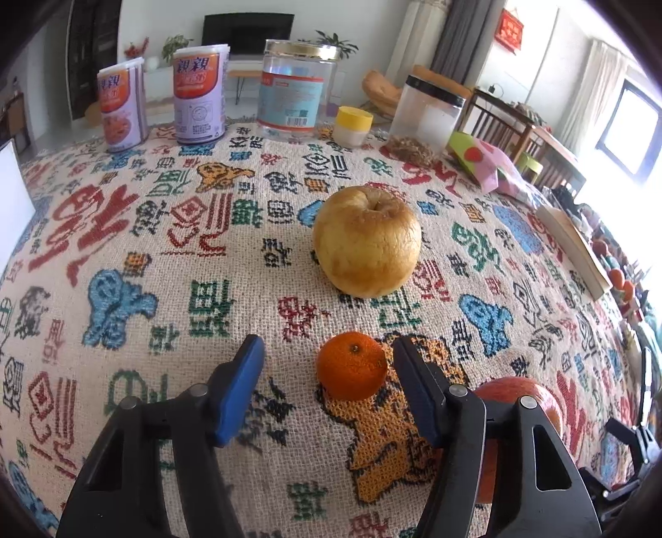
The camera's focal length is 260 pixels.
<question>Depth reading at the surface at <515, 156>? Use millimetres. A rough figure will do. Leave out the unit.</question>
<answer>1313</answer>
<question>depth of the surface at <253, 405>
Use millimetres. A rough figure will do. Leave out the unit.</question>
<answer>105</answer>
<question>Determine whether the surface at <233, 217> is positioned at a distance of less than 300 millimetres from the camera. Yes or no?</question>
<answer>Yes</answer>
<question>How far does the camera sit from the surface at <340, 432>? Use millimetres. A rough figure will do. Leave out the unit.</question>
<answer>105</answer>
<question>In terms of distance from the camera, does the surface at <301, 70> exceed the surface at <411, 323>? Yes or no?</question>
<answer>Yes</answer>
